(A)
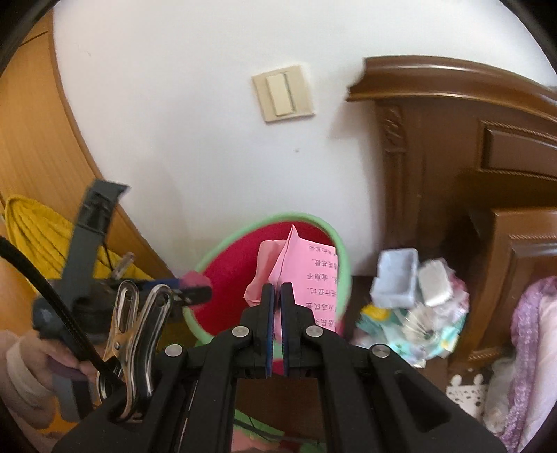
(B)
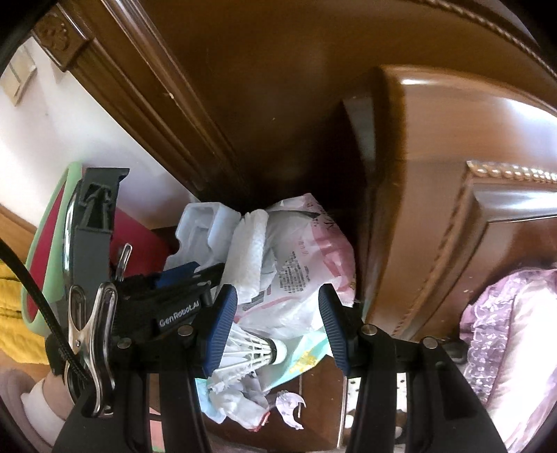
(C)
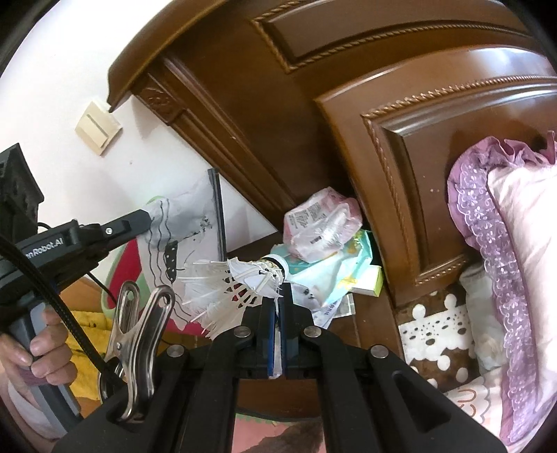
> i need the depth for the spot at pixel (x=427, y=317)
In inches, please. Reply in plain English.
11.5 in from the camera.
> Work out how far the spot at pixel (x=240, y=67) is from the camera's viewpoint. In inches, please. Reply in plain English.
I'd estimate 7.9 in.
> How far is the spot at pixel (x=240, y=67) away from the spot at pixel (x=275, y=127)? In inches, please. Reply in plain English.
Straight line: 4.0 in.
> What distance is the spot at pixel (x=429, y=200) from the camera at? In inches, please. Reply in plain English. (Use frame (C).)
Depth: 8.6 in.
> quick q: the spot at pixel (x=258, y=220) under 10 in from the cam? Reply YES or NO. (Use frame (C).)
NO
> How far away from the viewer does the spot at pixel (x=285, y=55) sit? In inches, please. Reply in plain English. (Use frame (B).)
Close to 4.0 in.
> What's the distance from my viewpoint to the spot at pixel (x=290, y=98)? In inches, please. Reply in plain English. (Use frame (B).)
Its depth is about 5.3 in.
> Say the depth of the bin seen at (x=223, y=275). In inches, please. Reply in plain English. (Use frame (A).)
Estimated at 15.0 in.
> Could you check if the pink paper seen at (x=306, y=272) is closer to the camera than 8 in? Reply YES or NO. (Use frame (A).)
YES
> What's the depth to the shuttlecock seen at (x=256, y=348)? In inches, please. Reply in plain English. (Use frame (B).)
Roughly 6.6 in from the viewpoint.
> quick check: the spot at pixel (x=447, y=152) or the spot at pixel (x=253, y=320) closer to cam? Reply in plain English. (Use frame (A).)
The closer one is the spot at pixel (x=253, y=320).
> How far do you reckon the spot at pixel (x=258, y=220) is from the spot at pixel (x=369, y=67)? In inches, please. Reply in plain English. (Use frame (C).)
~14.6 in
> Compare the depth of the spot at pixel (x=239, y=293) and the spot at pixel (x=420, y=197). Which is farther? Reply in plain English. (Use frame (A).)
The spot at pixel (x=239, y=293) is more distant.
